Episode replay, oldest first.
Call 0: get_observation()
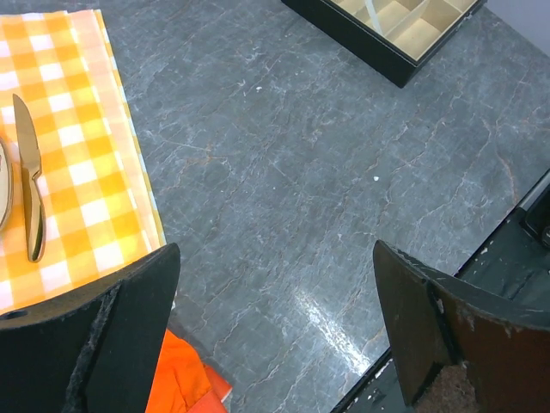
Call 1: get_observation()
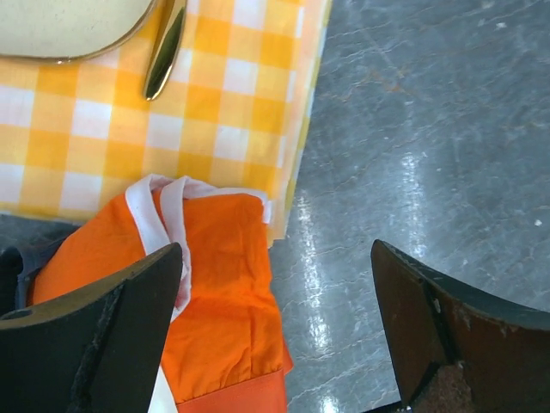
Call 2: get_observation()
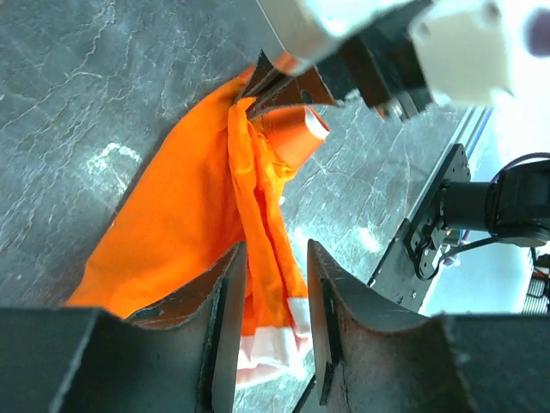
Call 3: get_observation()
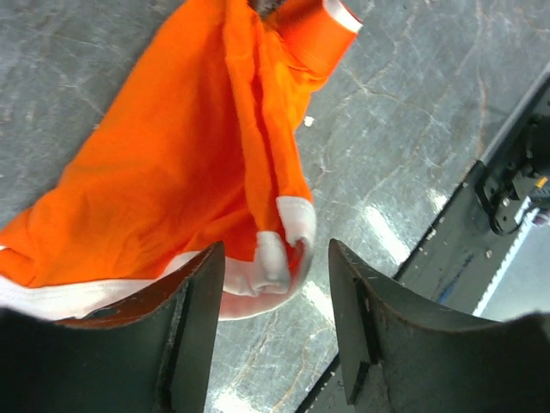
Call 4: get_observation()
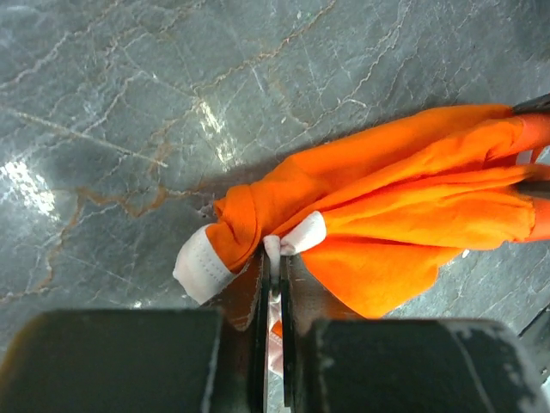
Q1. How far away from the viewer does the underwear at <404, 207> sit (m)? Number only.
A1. 0.160

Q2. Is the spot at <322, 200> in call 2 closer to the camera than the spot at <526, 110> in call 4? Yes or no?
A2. no

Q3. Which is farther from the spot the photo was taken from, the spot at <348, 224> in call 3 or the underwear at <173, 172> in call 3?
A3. spot at <348, 224> in call 3

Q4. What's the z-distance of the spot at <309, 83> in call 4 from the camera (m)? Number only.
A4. 0.145

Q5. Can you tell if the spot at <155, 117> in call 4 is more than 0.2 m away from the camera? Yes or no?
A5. no

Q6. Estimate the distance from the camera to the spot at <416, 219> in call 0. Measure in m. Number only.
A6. 0.425

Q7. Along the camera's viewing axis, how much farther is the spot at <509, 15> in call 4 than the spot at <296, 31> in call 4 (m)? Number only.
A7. 0.056

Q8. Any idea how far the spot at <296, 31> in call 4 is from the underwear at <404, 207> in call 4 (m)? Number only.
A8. 0.091

